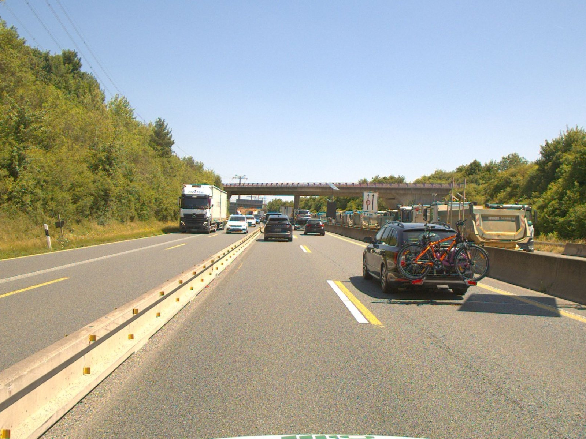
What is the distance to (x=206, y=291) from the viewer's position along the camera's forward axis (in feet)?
39.3

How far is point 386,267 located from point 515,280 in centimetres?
458

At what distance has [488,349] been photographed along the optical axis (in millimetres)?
7043

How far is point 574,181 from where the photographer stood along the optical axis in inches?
2368

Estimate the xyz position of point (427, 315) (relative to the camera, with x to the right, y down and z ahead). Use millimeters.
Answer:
(2163, 1468, 9520)

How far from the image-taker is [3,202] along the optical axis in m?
28.0

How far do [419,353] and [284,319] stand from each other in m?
2.69

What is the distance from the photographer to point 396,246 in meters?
12.0

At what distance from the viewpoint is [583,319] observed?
9.40m

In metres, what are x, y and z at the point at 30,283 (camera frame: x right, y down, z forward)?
(-5.80, 1.35, 13.12)

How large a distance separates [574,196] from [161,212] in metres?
42.0

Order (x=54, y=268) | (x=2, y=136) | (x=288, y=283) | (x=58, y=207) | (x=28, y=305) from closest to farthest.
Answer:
(x=28, y=305)
(x=288, y=283)
(x=54, y=268)
(x=2, y=136)
(x=58, y=207)

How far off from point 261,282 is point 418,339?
6683mm

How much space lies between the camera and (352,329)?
8.17 m

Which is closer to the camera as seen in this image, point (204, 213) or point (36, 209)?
point (36, 209)

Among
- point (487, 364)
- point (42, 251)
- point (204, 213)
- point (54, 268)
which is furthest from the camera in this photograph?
point (204, 213)

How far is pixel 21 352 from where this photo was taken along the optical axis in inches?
258

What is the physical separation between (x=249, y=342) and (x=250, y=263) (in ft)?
40.6

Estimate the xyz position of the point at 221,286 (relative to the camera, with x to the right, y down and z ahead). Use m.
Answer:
(-1.55, 1.40, 12.91)

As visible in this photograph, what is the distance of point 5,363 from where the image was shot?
6106mm

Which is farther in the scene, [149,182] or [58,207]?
[149,182]

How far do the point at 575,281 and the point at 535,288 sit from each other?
1.39 meters

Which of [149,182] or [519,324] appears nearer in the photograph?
[519,324]
